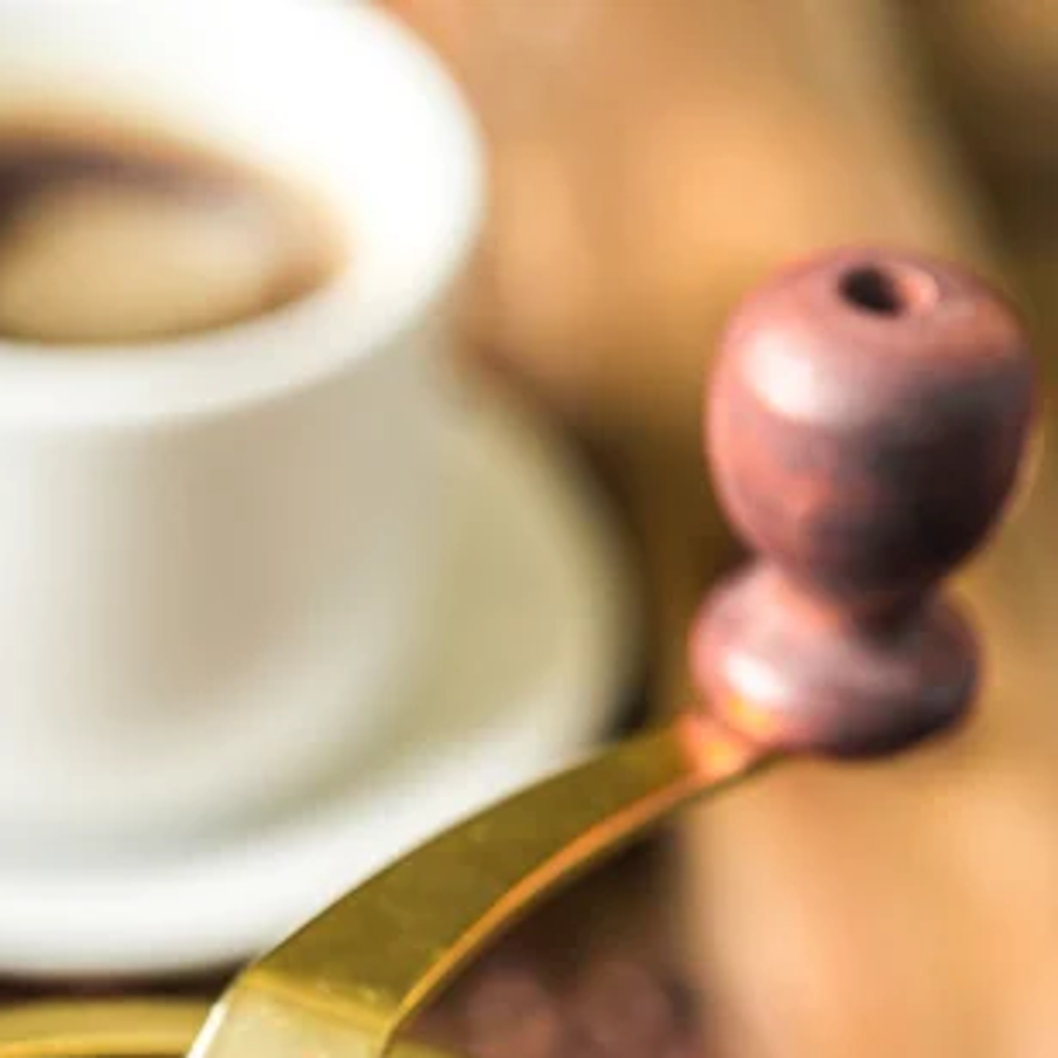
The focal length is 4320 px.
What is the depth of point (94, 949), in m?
0.488
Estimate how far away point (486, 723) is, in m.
0.532
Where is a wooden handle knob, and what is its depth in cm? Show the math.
Position in the image: (857, 496)
Endpoints: (812, 750), (898, 255)
Size in the image = √((898 − 812)² + (750 − 255)²) = 502 px
Real size ≈ 3.7 cm
Distance from the camera = focal length × real size / size in the image = 4320 × 3.7 / 502 = 31.8 cm
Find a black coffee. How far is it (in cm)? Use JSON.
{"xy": [60, 235], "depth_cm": 51.6}
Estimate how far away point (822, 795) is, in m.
0.524
